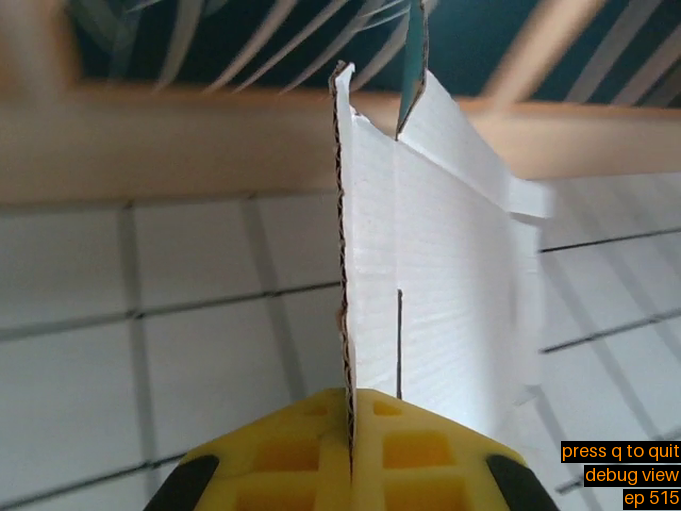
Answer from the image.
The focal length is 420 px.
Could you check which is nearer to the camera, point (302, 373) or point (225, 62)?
It's point (225, 62).
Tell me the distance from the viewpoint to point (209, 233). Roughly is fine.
Looks like 35 cm.
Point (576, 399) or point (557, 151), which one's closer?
It looks like point (576, 399) is nearer.
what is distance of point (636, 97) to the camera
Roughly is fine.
Estimated at 43 cm.
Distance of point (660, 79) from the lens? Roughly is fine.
Estimated at 42 cm.
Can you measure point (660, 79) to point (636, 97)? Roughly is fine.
Close to 2 cm.
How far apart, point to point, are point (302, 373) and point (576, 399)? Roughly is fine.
Straight line: 24 cm.
